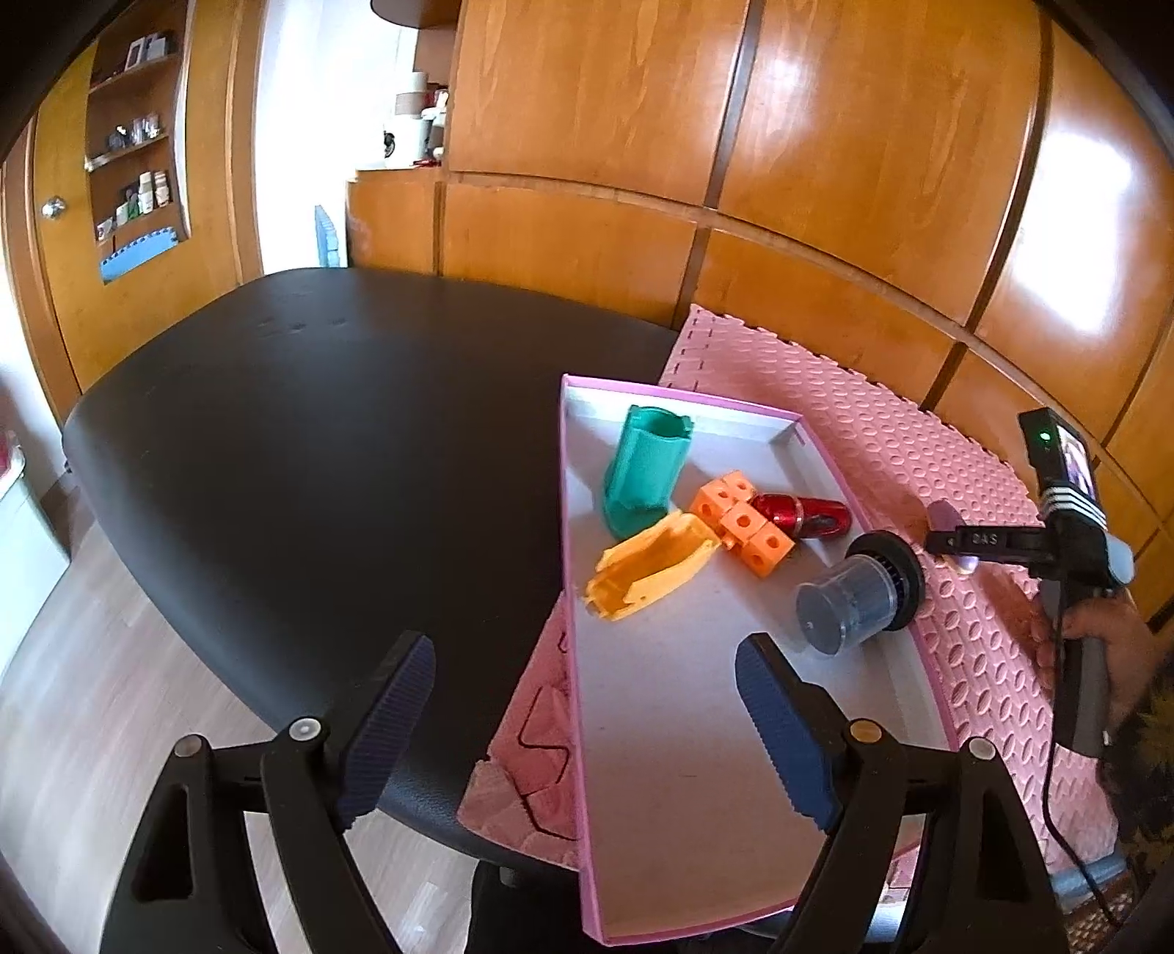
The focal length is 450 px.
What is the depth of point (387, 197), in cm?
54.8
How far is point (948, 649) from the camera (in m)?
0.22
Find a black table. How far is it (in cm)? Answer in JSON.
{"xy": [331, 441], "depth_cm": 30.8}
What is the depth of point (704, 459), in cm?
29.4
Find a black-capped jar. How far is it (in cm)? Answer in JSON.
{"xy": [859, 595], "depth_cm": 18.2}
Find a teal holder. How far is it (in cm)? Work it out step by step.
Position in the image: (646, 470)
Endpoints: (608, 465), (676, 485)
Size in pixels = sqrt((676 - 608)^2 + (485 - 465)^2) = 71 px
True size: about 3.7 cm
Distance from the camera = focal length * true size / size in pixels = 450 * 3.7 / 71 = 23.5 cm
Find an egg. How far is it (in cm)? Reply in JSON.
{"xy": [947, 518], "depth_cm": 28.6}
